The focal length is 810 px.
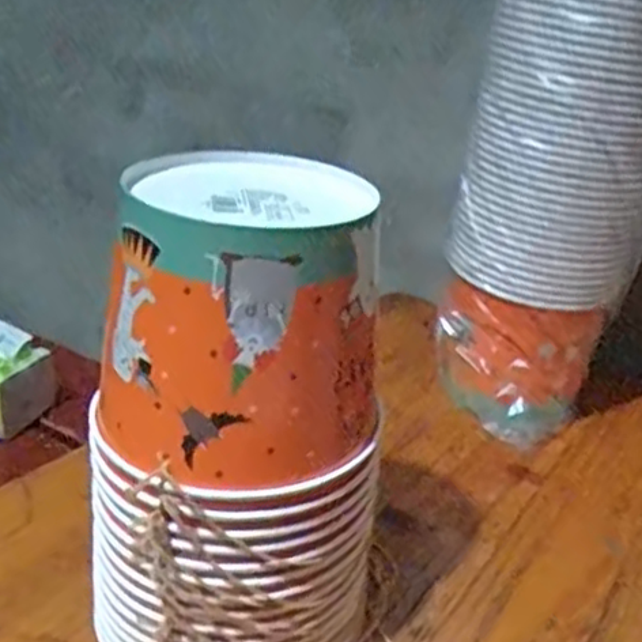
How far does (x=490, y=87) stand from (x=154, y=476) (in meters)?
0.440

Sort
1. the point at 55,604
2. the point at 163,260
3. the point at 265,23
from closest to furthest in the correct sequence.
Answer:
the point at 163,260, the point at 55,604, the point at 265,23

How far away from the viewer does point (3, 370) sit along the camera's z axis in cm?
99.2

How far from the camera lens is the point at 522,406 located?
28.66 inches

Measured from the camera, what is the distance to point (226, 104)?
3.091 ft

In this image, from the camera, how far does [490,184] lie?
0.684m

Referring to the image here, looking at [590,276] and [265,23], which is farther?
[265,23]

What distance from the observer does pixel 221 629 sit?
0.439 metres

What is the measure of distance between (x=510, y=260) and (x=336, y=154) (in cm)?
43.7

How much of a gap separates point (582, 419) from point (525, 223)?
0.721 ft

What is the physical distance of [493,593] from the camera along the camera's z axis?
1.833ft

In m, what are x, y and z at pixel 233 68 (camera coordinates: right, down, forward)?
(-0.097, -0.280, 0.898)

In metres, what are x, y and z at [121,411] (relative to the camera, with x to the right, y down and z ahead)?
(-0.099, 0.045, 0.412)

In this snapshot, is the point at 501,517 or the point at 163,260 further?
the point at 501,517

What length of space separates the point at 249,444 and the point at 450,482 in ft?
1.006

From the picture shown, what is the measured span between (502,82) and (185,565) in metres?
0.446

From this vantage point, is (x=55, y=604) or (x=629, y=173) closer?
(x=55, y=604)

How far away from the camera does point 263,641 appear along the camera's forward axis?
1.473ft

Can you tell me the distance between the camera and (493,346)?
2.339 feet

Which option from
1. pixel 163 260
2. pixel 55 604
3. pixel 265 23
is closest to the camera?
pixel 163 260

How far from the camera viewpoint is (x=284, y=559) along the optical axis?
42.6cm

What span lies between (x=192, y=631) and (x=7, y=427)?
66.3cm

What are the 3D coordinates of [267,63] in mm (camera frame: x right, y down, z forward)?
(-62, -299, 937)
